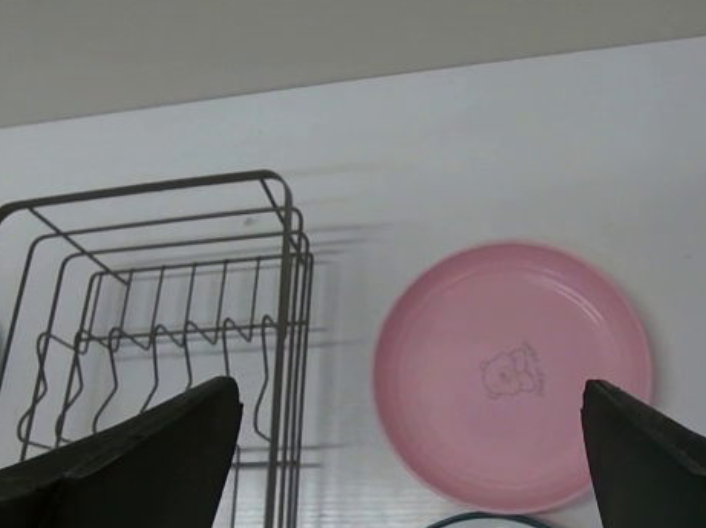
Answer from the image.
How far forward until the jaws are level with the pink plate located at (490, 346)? ~19.7 cm
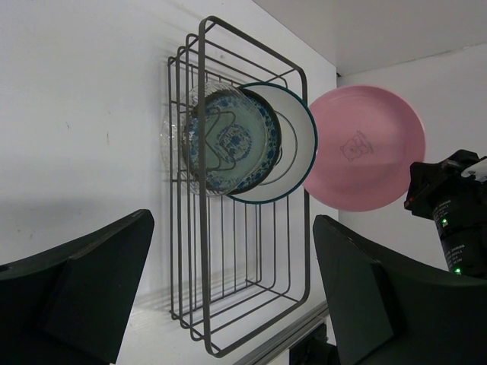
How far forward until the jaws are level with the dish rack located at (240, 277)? ~13.6 cm
